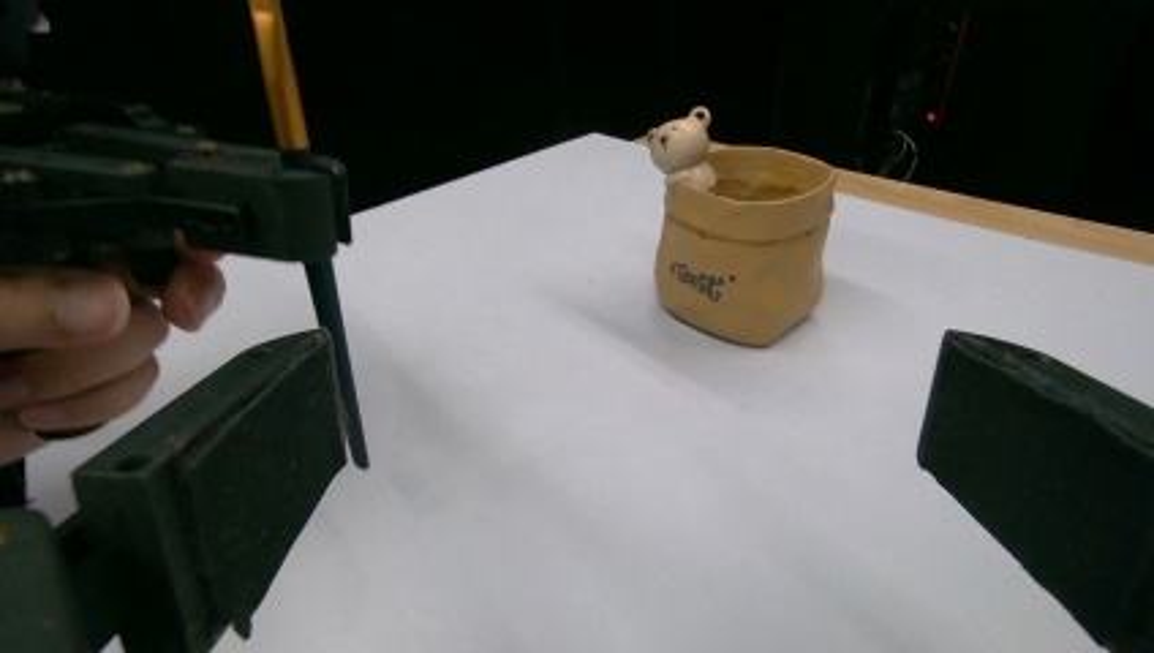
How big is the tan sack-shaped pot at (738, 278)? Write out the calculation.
Real size ~ 10.1 cm
Edge pixels: (729, 339), (759, 148)
Apparent size = sqrt((759 - 729)**2 + (339 - 148)**2) = 193 px
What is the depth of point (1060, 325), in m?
0.285
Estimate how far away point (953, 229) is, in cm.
37.4
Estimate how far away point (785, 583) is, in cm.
18.7
